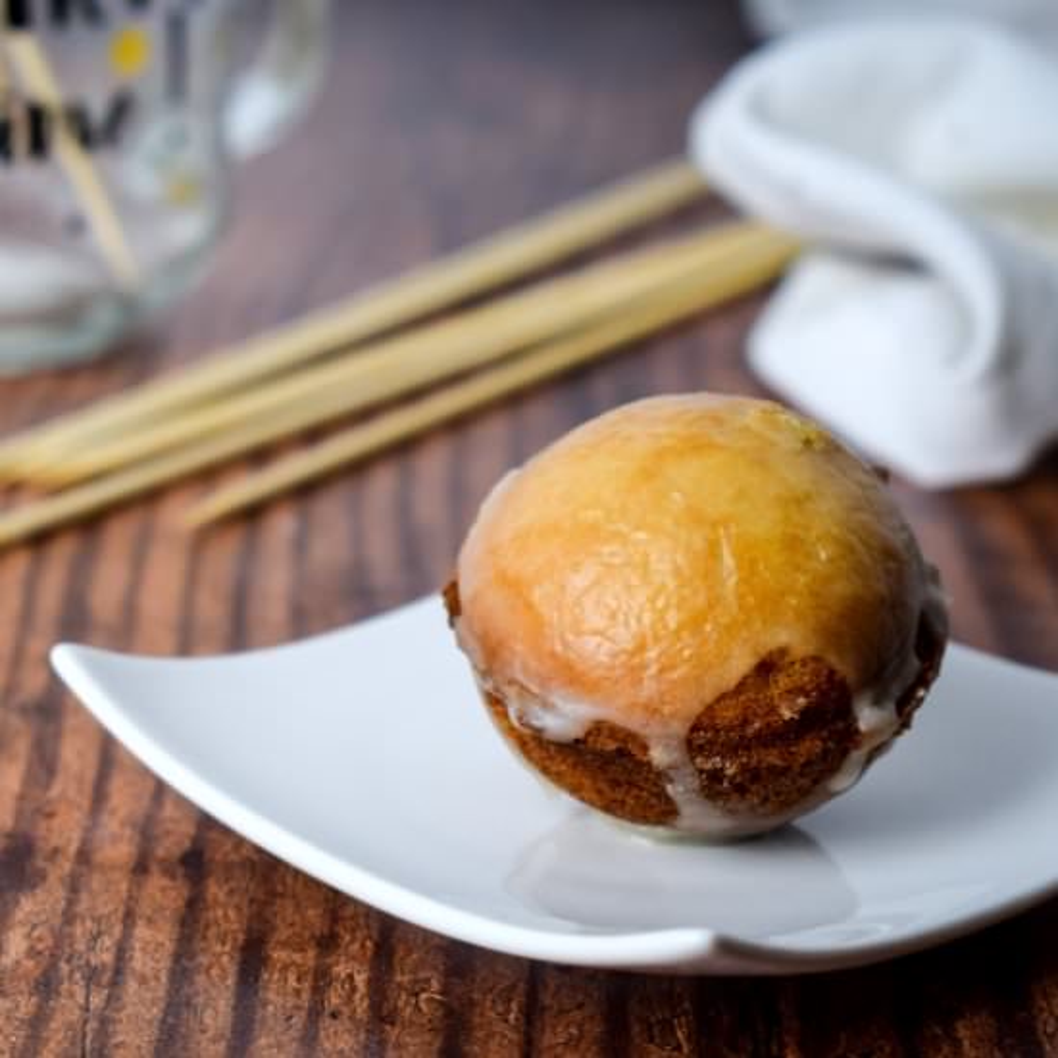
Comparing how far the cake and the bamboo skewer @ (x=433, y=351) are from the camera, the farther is the bamboo skewer.
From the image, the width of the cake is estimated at 5.6 centimeters.
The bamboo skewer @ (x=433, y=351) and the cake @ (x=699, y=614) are 17.3 centimeters apart.
